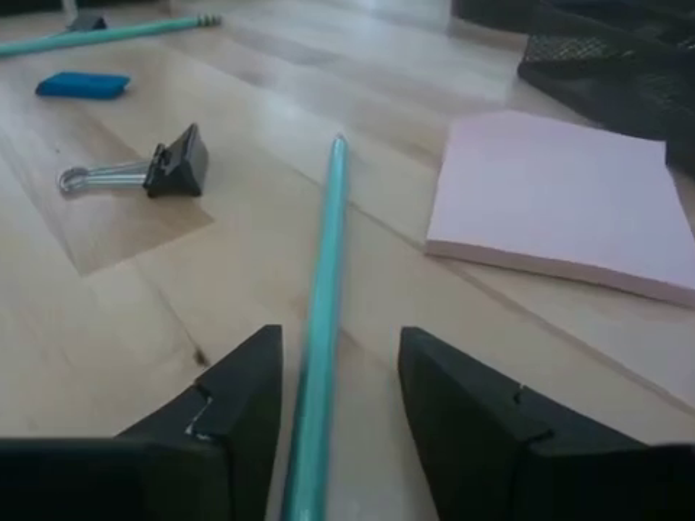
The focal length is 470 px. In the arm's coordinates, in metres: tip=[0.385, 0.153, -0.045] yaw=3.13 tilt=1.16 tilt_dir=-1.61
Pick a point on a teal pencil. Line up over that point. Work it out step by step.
Teal pencil: pixel (307, 472)
Going straight down, the gripper lands at: (340, 361)
Error right in the image ≈ -0.009 m
Error up in the image ≈ -0.028 m
Image right, in the arm's axes = (cos(yaw), sin(yaw)) = (cos(3.13), sin(3.13)) = (-1.000, 0.012)
Image up, in the arm's axes = (-sin(yaw), cos(yaw)) = (-0.012, -1.000)
Move = error right × image right + error up × image up = -0.009 × (-1.000, 0.012) + (-0.028) × (-0.012, -1.000) = (0.009, 0.028) m
New position = tip + move = (0.385, 0.153) + (0.009, 0.028) = (0.394, 0.181) m
Distance to move = √(0.009² + 0.028²) = 0.029 m
Already lined up (within 0.02 m)? 0.029 ≥ 0.02, so no
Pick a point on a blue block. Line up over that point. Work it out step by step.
Blue block: pixel (70, 84)
Going straight down, the gripper lands at: (340, 361)
Error right in the image ≈ -0.136 m
Error up in the image ≈ 0.189 m
Image right, in the arm's axes = (cos(yaw), sin(yaw)) = (cos(3.13), sin(3.13)) = (-1.000, 0.012)
Image up, in the arm's axes = (-sin(yaw), cos(yaw)) = (-0.012, -1.000)
Move = error right × image right + error up × image up = -0.136 × (-1.000, 0.012) + 0.189 × (-0.012, -1.000) = (0.134, -0.191) m
New position = tip + move = (0.385, 0.153) + (0.134, -0.191) = (0.519, -0.038) m
Distance to move = √(0.134² + (-0.191)²) = 0.233 m
Already lined up (within 0.02 m)? 0.233 ≥ 0.02, so no
